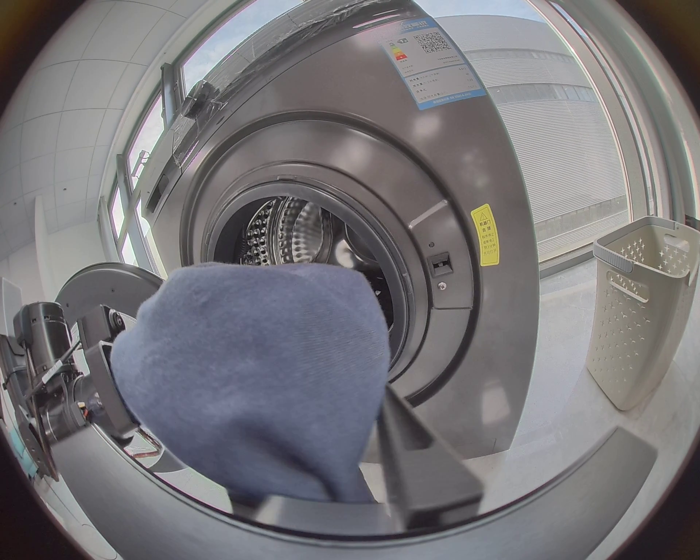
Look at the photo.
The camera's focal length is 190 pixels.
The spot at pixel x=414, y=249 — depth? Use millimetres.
176mm

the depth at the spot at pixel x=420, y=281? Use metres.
0.184m

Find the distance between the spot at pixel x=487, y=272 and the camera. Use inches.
6.1in

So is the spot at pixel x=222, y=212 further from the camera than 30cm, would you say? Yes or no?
no

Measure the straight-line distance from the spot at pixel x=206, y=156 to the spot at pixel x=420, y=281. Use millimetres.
319mm

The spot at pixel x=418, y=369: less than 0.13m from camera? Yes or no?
no

